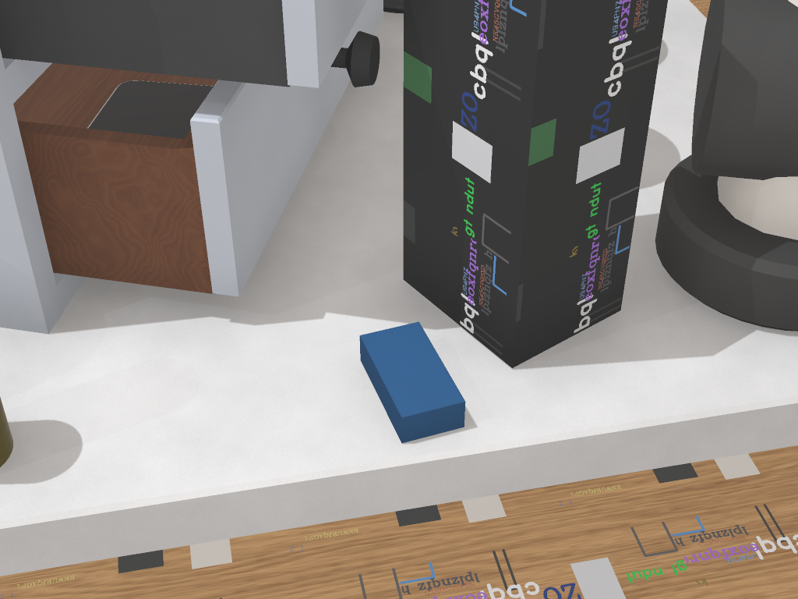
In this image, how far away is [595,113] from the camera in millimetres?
433

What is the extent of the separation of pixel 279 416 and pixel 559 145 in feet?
0.508

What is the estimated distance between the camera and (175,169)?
0.467 m

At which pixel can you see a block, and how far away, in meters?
(411,382), 0.460 meters

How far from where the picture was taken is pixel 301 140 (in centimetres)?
56.7

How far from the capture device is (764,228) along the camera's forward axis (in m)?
0.503

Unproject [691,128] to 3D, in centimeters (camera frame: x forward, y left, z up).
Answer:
(64.4, -16.3, 9.6)

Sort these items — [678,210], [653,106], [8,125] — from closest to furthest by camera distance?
[8,125] → [678,210] → [653,106]

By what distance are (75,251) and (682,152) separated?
1.061 ft

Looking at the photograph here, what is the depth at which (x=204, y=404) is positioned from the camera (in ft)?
1.547

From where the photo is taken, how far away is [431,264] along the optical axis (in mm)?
509

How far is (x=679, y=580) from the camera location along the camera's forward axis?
1.176 metres

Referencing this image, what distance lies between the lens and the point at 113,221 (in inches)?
19.32

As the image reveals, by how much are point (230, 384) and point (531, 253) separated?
0.447ft

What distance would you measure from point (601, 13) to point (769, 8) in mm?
91

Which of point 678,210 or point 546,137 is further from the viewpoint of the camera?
point 678,210

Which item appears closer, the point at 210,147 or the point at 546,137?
the point at 546,137

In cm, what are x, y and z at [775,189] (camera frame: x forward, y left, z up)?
(49.0, -16.0, 4.7)
